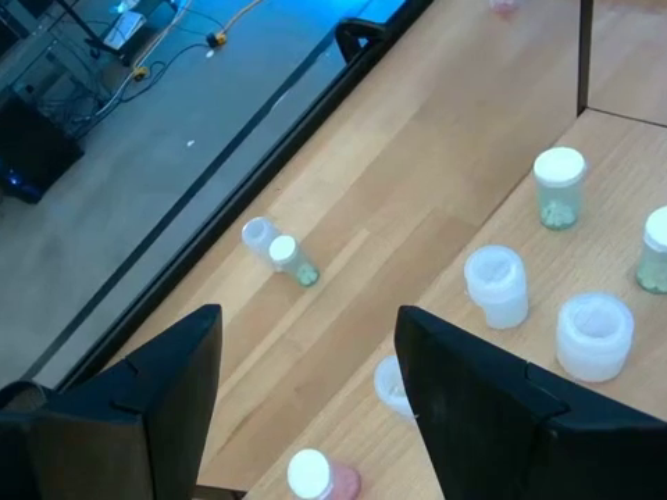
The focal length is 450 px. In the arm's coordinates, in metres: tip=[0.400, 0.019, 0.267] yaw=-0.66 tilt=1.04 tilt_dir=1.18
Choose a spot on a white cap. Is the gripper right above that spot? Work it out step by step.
White cap: pixel (595, 320)
Spot straight below the gripper: (448, 494)
Gap right in the image ≈ 0.100 m
Gap up in the image ≈ 0.059 m
Image right, in the arm's axes = (cos(yaw), sin(yaw)) = (cos(-0.66), sin(-0.66)) = (0.790, -0.613)
Image up, in the arm's axes = (-sin(yaw), cos(yaw)) = (0.613, 0.790)
Move = gap right × image right + gap up × image up = 0.100 × (0.790, -0.613) + 0.059 × (0.613, 0.790) = (0.115, -0.015) m
New position = tip + move = (0.400, 0.019) + (0.115, -0.015) = (0.515, 0.004) m
Length of the move = √(0.115² + (-0.015)²) = 0.116 m
Lined up (within 0.02 m)? 0.116 ≥ 0.02, so no
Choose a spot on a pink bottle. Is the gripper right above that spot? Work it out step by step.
Pink bottle: pixel (324, 479)
Spot straight below the gripper: (448, 494)
Gap right in the image ≈ -0.056 m
Gap up in the image ≈ -0.002 m
Image right, in the arm's axes = (cos(yaw), sin(yaw)) = (cos(-0.66), sin(-0.66)) = (0.790, -0.613)
Image up, in the arm's axes = (-sin(yaw), cos(yaw)) = (0.613, 0.790)
Move = gap right × image right + gap up × image up = -0.056 × (0.790, -0.613) + (-0.002) × (0.613, 0.790) = (-0.045, 0.033) m
New position = tip + move = (0.400, 0.019) + (-0.045, 0.033) = (0.355, 0.052) m
Length of the move = √((-0.045)² + 0.033²) = 0.056 m
Lined up (within 0.02 m)? 0.056 ≥ 0.02, so no
